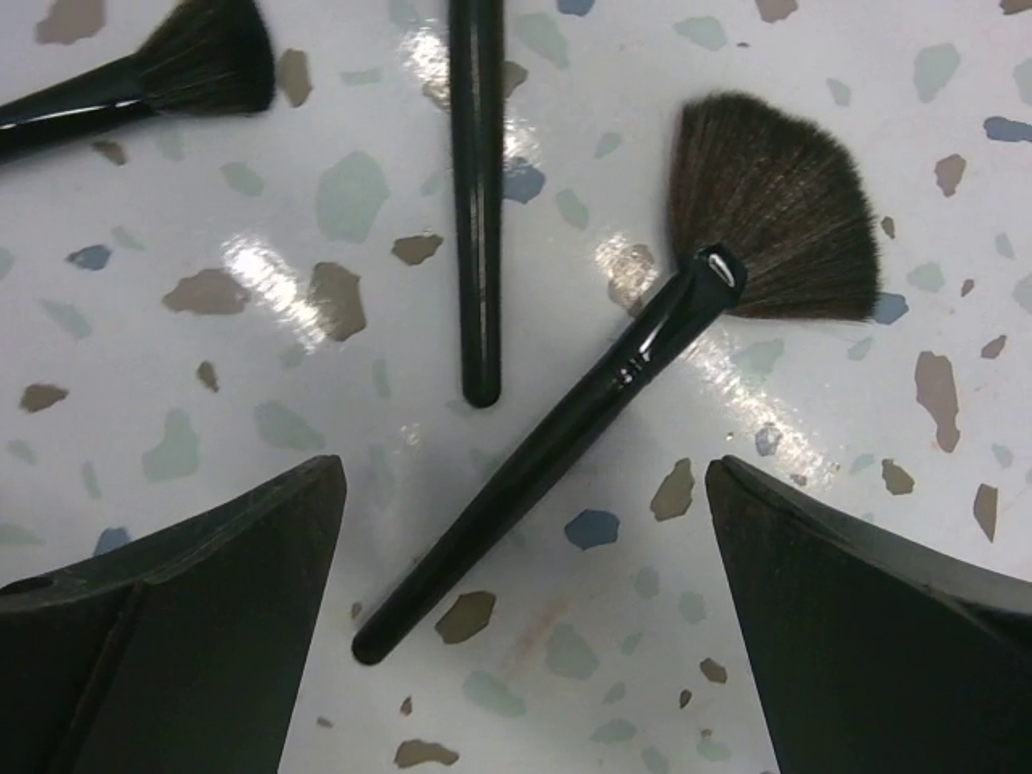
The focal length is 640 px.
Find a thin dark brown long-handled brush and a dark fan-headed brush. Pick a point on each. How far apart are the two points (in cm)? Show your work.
Thin dark brown long-handled brush: pixel (771, 218), depth ≈ 16.2 cm
Dark fan-headed brush: pixel (205, 63), depth ≈ 15.1 cm
Difference in the image plane ≈ 14.5 cm
Depth difference = 16.2 − 15.1 = 1.1 cm
Straight-line distance = √(difference in the image plane² + depth difference²) = √(14.5² + 1.1²) = 14.5 cm
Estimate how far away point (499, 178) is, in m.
0.16
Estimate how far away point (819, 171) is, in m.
0.16
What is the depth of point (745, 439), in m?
0.18
